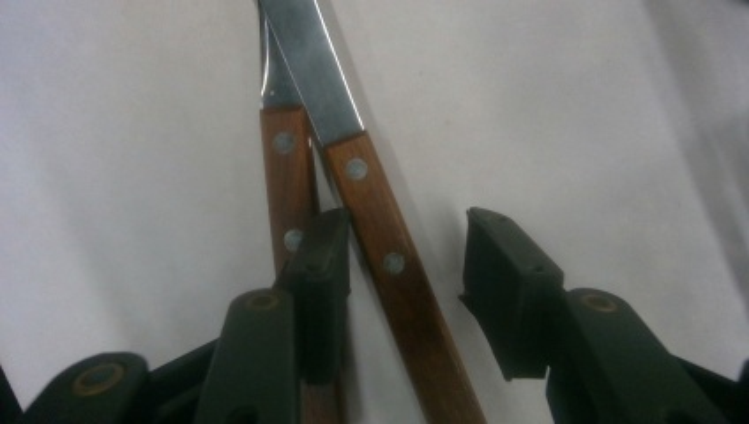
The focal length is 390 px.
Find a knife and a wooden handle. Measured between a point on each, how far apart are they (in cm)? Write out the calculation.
Knife: pixel (446, 394), depth ≈ 10.9 cm
Wooden handle: pixel (419, 331), depth ≈ 11.0 cm
Gap across the image ≈ 1.9 cm
Depth gap = 11.0 - 10.9 = 0.1 cm
Total distance = √(gap across the image² + depth gap²) = √(1.9² + 0.1²) = 1.9 cm
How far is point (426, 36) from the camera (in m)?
0.11
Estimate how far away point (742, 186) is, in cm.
11.6
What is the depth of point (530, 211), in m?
0.12
